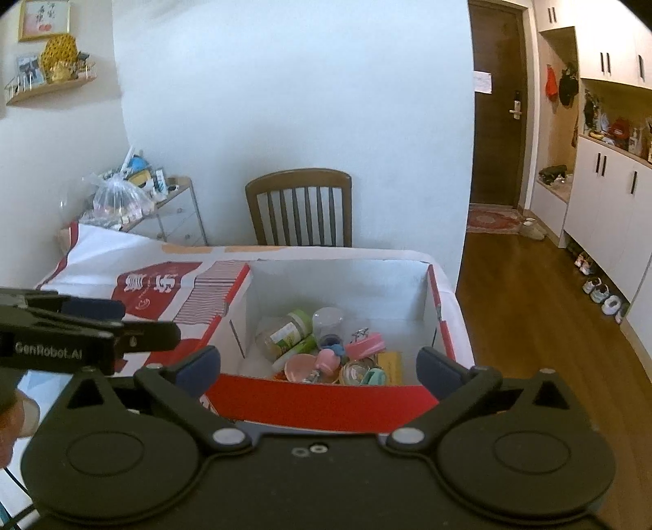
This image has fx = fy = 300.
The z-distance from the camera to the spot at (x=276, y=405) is 29.7 centimetres.
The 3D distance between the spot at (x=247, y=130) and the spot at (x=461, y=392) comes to 130.4 centimetres.
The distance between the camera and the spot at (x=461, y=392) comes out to 7.2 centimetres.
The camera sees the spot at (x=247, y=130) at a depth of 114.6 centimetres.
